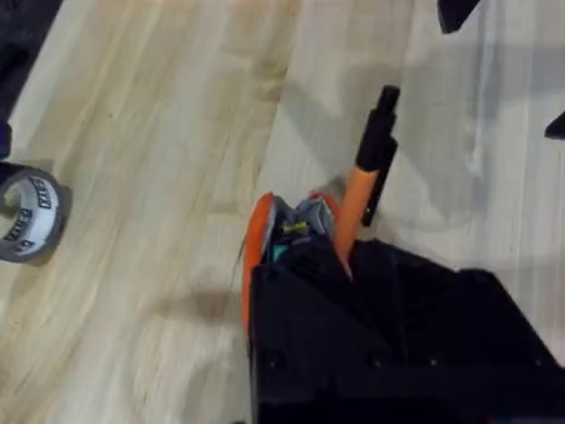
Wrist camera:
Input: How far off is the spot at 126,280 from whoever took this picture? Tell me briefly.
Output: The depth is 43.9 cm.
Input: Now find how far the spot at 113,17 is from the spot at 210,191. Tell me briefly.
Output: roughly 28.0 cm
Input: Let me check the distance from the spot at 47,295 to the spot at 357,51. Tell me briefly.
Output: I get 45.5 cm.
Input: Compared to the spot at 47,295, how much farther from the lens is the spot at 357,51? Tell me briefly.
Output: About 10.9 cm further away.
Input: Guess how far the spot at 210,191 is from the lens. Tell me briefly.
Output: I'd say 47.5 cm.
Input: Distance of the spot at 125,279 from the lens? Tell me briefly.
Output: Somewhere near 44.0 cm.
